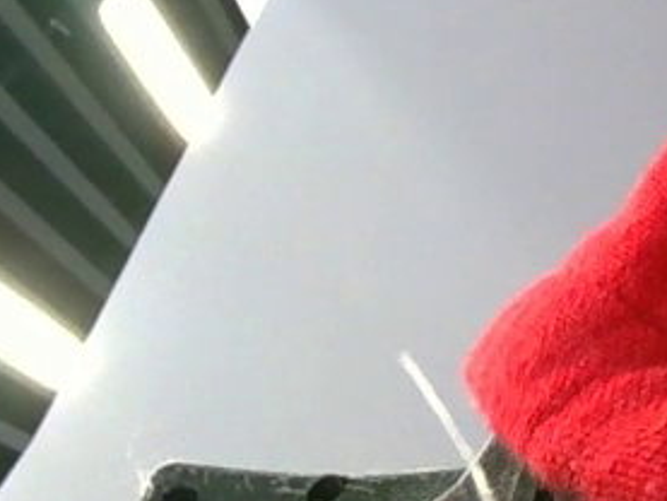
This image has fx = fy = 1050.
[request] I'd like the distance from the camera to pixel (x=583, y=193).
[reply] Pixel (x=583, y=193) lies at roughly 35.5 inches from the camera.
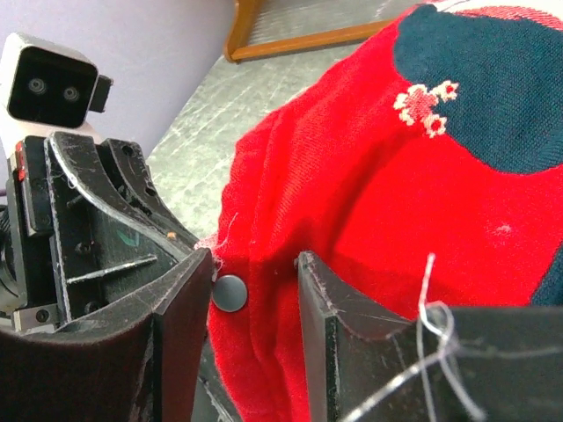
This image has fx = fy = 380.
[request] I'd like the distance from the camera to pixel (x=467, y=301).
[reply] Pixel (x=467, y=301) lies at roughly 5.4 inches from the camera.
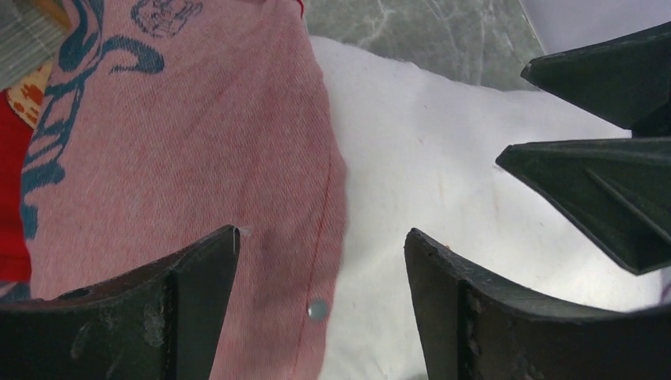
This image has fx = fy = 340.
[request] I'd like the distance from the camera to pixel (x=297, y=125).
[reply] Pixel (x=297, y=125) lies at roughly 7.7 inches from the camera.
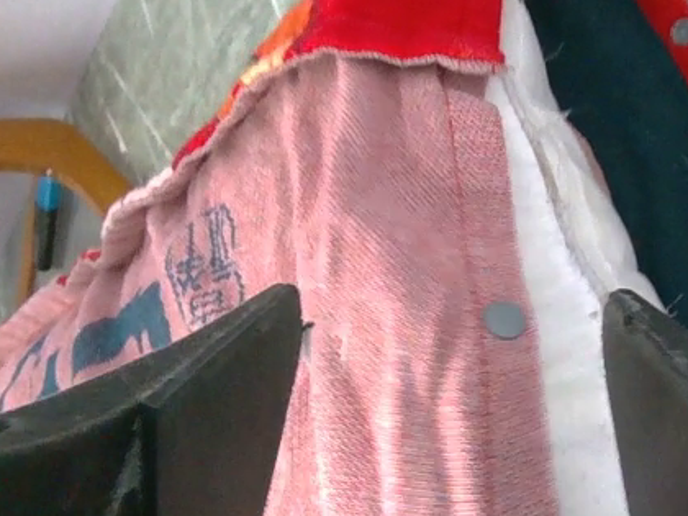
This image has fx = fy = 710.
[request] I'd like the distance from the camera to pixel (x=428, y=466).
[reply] Pixel (x=428, y=466) lies at roughly 7.3 inches from the camera.
